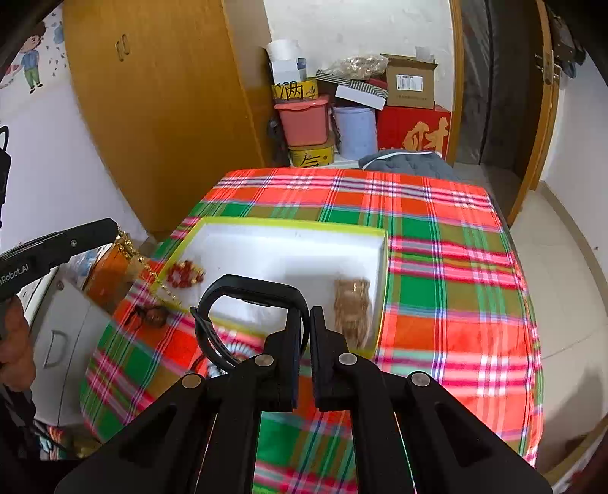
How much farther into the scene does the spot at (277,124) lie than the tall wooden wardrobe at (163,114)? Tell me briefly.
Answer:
My estimate is 23.3 cm.
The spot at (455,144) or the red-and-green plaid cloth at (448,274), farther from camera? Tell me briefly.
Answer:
The spot at (455,144) lies farther out.
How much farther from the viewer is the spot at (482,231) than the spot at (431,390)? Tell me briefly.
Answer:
22.5 cm behind.
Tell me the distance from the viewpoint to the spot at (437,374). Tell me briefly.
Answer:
It's about 17.6 cm away.
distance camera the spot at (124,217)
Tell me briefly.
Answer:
The spot at (124,217) sits about 97.8 cm away.
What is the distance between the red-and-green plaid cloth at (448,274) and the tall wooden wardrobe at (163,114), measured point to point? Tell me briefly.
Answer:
approx 95.0 cm
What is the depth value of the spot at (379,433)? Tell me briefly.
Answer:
It's roughly 4.2 cm from the lens.
